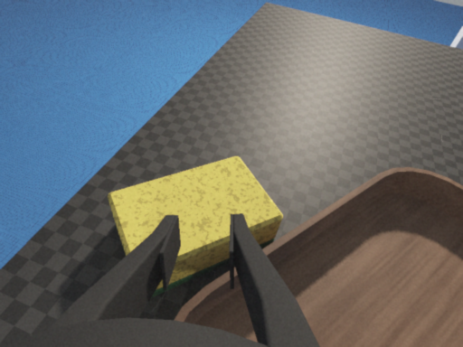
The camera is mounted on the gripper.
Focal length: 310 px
So if I just push forward from here, do I pass within 46 millimetres of point x=71, y=220?
Answer:
No
To get my fingers lined up with the sponge, which way and how far do I move sideways?
Answer:
Left by 7 millimetres
Which way and how far, horizontally and vertically, to line the fingers up with point x=443, y=261?
Answer:
Right by 150 millimetres and down by 50 millimetres
In the wrist cam view, is point x=285, y=55 up or down from where the gripper points, and by how much?
Answer:
Up by 94 millimetres
Is point x=285, y=55 to the gripper's left or to its right?
Answer:
Right
How far must I push the gripper forward so the fingertips line up with the sponge?
Answer:
Roughly 35 millimetres
Distance the end effector must still advance to draw even with point x=443, y=261?
Answer:
Roughly 53 millimetres
